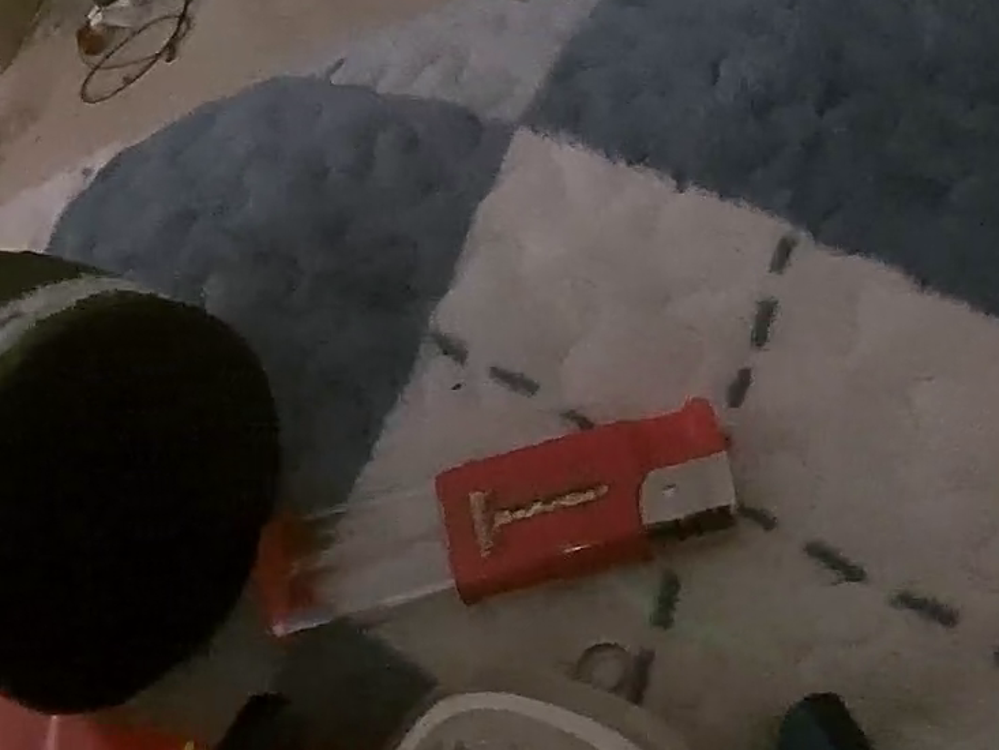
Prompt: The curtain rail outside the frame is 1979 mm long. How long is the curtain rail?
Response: 1979 mm

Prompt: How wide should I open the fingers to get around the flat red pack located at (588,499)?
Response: roughly 2.6 cm

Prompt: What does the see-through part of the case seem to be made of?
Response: It seems to be made of clear plastic.

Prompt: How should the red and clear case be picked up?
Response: Grip it gently by its sides so the clear part isn't crushed.

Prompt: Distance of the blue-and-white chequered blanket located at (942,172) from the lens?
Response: roughly 17.4 cm

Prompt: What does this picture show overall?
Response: A dim view of a red and clear case with a screw pictured on it, lying on a blue and pale patterned fabric beside a large dark rounded object.

